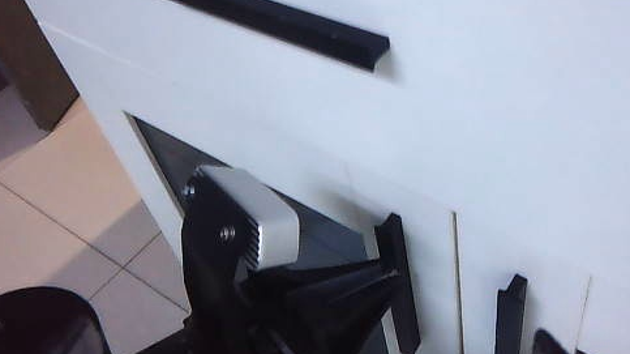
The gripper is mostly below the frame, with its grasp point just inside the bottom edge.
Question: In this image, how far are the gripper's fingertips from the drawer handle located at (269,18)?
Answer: roughly 0.192m

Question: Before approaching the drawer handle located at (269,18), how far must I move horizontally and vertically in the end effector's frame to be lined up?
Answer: left by 0.039m, down by 0.024m

